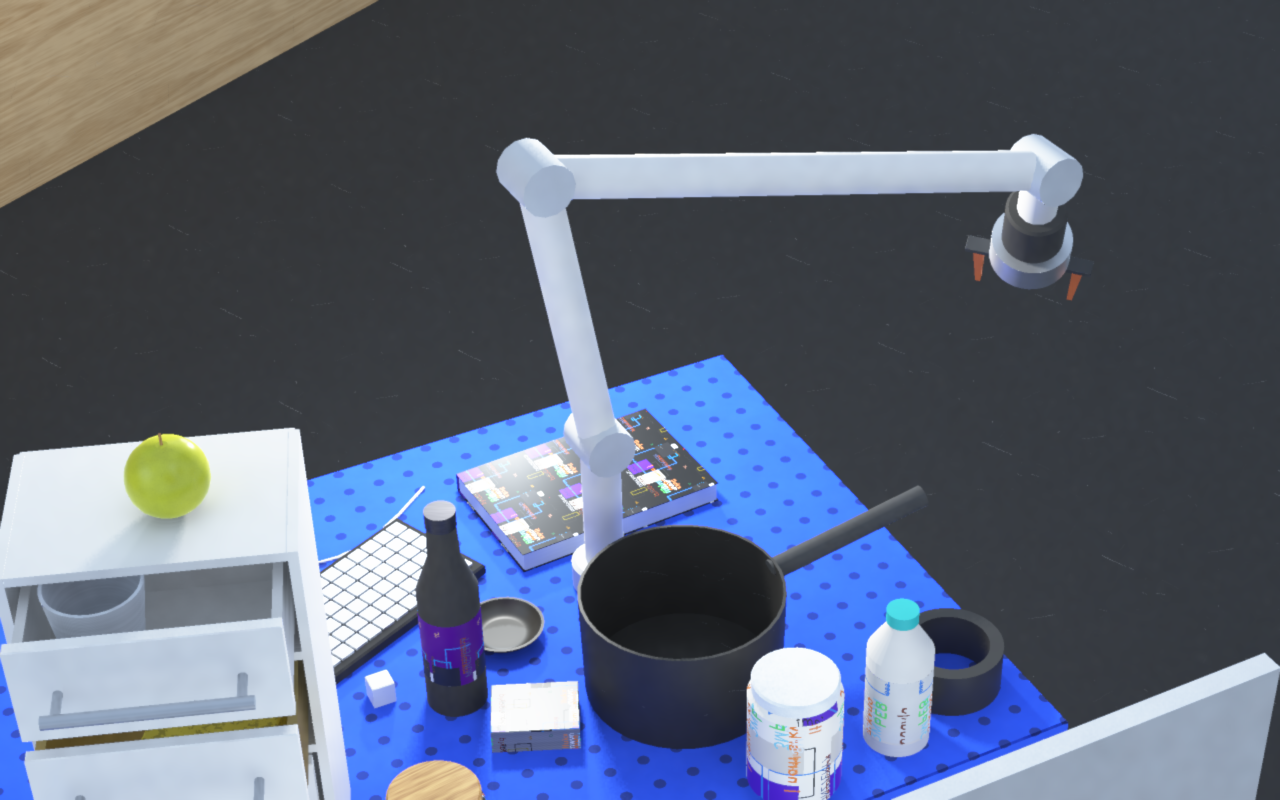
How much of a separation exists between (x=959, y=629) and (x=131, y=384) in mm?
2113

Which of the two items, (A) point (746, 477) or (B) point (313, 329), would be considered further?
(B) point (313, 329)

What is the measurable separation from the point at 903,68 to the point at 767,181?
2.831 m

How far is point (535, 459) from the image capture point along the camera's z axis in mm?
2437

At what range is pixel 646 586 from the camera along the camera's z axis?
222.5 centimetres

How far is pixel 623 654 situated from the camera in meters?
2.049

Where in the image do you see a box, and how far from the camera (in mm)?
[535,717], 2102 mm

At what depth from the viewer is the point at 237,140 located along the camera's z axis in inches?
181.42

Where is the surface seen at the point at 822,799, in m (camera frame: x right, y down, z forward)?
(0.167, 0.366, 2.030)

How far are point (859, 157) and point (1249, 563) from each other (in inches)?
63.03

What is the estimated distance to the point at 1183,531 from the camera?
349.0cm

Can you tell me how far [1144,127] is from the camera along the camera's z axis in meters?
4.556

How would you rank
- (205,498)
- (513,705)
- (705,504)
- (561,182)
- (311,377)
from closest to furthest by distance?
(205,498) < (561,182) < (513,705) < (705,504) < (311,377)

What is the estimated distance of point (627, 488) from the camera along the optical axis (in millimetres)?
2391

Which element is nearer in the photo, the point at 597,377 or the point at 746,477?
the point at 597,377

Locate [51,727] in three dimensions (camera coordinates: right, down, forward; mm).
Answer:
(-432, 241, 1628)

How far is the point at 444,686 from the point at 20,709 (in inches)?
21.26

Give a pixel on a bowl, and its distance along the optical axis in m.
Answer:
(510,624), 2.246 m

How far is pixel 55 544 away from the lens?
1.714 meters
